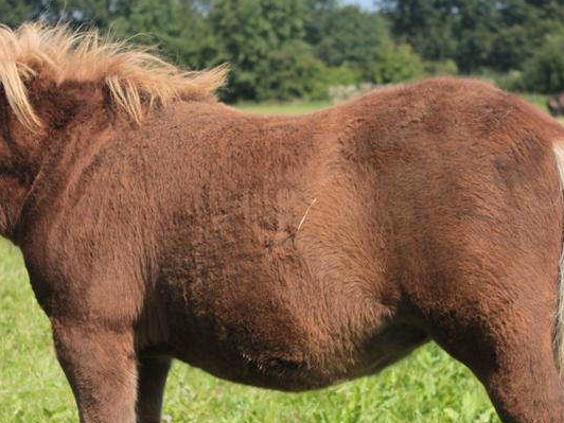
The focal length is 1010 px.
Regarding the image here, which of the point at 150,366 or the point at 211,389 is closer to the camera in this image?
the point at 150,366

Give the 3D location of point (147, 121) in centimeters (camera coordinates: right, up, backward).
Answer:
(-56, 37, -421)

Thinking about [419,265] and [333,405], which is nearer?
[419,265]

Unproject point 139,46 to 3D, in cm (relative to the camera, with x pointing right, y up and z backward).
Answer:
(-66, 76, -469)

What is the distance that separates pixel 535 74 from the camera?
73.4 meters

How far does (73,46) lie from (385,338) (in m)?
2.39

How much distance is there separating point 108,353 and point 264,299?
709 millimetres

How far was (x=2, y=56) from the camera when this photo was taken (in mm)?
4334

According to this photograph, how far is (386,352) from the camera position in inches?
147

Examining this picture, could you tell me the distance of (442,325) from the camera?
3.43 m

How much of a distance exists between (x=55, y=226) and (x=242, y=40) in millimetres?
66579

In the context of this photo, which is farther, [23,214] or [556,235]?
[23,214]

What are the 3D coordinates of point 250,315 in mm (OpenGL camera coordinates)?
(-114, -380, -3673)

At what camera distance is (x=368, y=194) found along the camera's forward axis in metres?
3.56

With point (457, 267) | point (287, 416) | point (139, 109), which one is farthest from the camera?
point (287, 416)

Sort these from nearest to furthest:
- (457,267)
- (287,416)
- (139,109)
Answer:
1. (457,267)
2. (139,109)
3. (287,416)

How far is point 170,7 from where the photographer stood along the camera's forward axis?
7713 cm

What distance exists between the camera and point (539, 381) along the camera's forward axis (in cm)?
338

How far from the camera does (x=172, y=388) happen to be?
702 centimetres

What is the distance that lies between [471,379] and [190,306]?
3610mm

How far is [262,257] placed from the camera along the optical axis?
3.65 metres

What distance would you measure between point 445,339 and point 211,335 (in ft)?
2.96

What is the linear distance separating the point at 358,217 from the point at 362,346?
47cm
